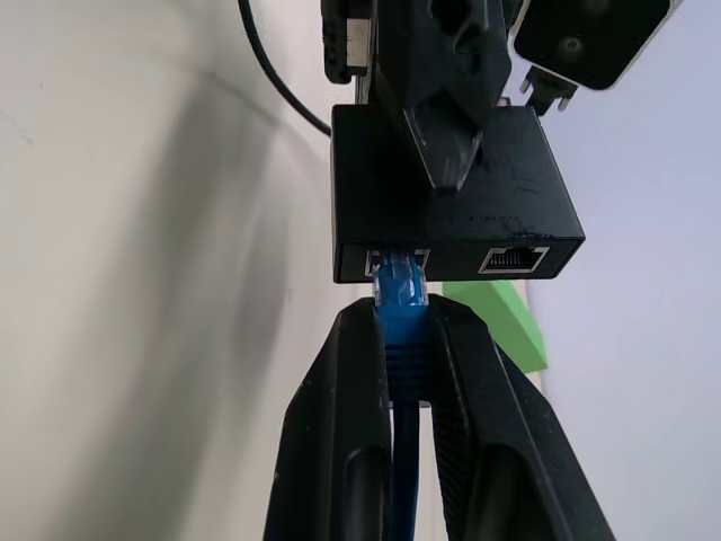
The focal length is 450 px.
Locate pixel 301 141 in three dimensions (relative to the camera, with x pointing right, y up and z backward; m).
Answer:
(-0.033, 0.081, -0.279)

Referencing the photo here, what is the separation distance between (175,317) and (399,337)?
0.11 meters

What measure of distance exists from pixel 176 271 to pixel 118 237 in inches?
0.98

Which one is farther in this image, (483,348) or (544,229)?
(544,229)

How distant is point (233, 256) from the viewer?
0.20 m

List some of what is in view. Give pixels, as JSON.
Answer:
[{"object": "blue Ethernet cable", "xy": [400, 292]}, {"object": "small black box", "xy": [452, 193]}]

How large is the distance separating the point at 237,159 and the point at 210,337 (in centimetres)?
9.6

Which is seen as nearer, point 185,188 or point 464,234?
point 464,234

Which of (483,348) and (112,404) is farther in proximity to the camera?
(112,404)

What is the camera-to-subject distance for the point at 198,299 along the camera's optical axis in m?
0.17

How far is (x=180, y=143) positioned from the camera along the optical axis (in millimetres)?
193

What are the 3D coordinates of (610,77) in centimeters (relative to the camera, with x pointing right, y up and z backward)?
(8.8, 6.7, -15.1)

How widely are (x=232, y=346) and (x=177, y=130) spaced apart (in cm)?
9.7

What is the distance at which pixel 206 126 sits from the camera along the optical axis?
210 millimetres

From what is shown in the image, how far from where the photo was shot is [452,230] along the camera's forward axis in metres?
0.11

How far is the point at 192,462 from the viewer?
0.15m

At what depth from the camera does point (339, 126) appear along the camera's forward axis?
12.0 centimetres

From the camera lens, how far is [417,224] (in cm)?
10.6
